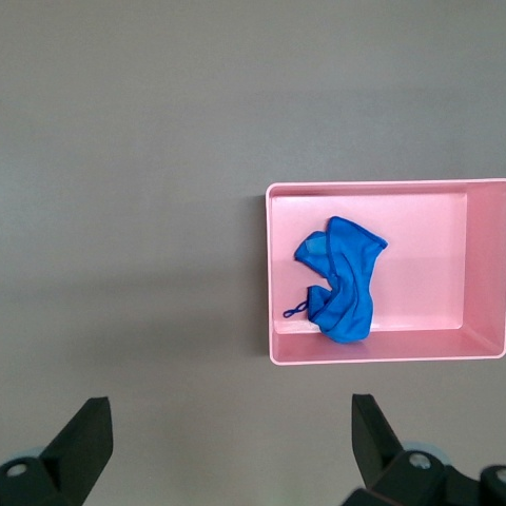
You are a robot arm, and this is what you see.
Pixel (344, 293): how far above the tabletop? 1.3 inches
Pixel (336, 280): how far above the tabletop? 0.9 inches
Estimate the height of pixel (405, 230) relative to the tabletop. 0.0 inches
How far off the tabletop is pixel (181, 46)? 0.0 inches
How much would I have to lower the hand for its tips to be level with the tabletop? 18.4 inches
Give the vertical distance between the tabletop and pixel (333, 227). 0.7 inches
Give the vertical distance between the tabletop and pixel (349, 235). 0.8 inches
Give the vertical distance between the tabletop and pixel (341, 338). 1.7 inches
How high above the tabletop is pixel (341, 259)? 1.1 inches
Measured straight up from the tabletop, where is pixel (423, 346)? 2.3 inches
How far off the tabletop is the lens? 24.5 inches
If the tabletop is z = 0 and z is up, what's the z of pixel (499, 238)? 2.9 inches
